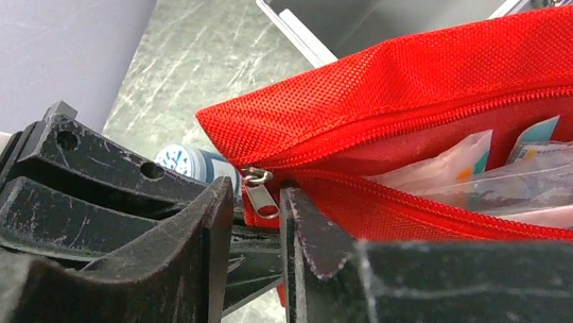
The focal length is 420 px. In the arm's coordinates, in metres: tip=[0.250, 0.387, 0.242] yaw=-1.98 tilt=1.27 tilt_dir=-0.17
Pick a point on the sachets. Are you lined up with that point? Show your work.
Sachets: at (519, 173)
Going straight down, the gripper lands at: (263, 184)
Error right in the picture ≈ 0.073 m
Error up in the picture ≈ 0.007 m
Picture right, in the arm's axes = (cos(yaw), sin(yaw)) = (cos(-1.98), sin(-1.98)) = (-0.398, -0.917)
Picture up, in the arm's axes = (-sin(yaw), cos(yaw)) = (0.917, -0.398)
Move = error right × picture right + error up × picture up = 0.073 × (-0.398, -0.917) + 0.007 × (0.917, -0.398) = (-0.023, -0.070) m
Target = tip + move = (0.250, 0.387) + (-0.023, -0.070) = (0.227, 0.317) m
Distance to move = √((-0.023)² + (-0.070)²) = 0.074 m
Lined up (within 0.02 m)? 0.074 ≥ 0.02, so no
